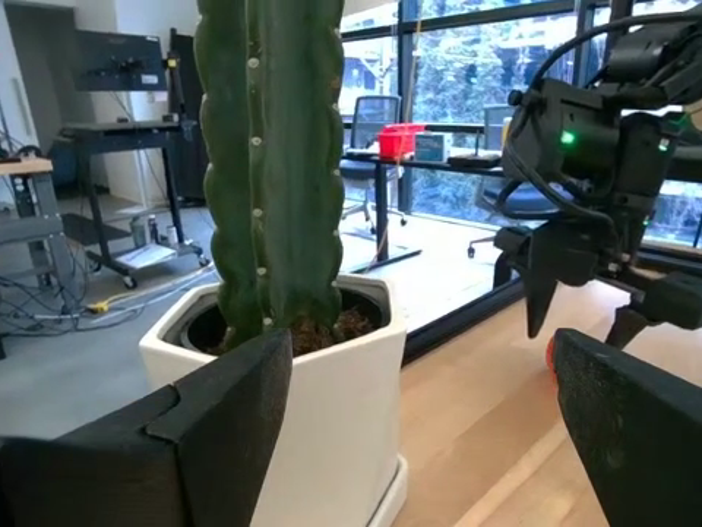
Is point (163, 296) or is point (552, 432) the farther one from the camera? point (163, 296)
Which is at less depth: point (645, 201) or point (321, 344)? point (321, 344)
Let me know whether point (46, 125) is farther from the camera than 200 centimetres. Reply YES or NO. YES
